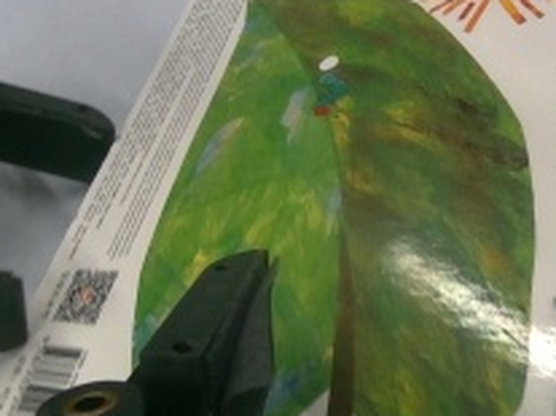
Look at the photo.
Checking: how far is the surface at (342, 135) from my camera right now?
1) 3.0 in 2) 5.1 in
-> 2
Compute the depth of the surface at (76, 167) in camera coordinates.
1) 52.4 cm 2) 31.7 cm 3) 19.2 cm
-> 3
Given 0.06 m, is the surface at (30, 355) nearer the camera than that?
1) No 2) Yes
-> 1
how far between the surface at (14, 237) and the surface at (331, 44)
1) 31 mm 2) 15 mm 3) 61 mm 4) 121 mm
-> 4
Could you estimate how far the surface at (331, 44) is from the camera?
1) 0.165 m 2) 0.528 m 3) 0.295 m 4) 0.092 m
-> 1
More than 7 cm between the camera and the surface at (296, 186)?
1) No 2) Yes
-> 2
